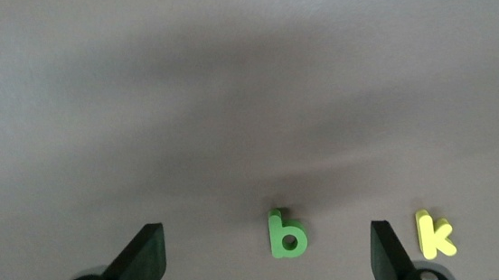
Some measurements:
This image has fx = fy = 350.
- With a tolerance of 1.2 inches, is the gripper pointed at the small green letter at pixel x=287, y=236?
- no
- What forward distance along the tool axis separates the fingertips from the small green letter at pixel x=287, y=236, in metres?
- 0.068 metres
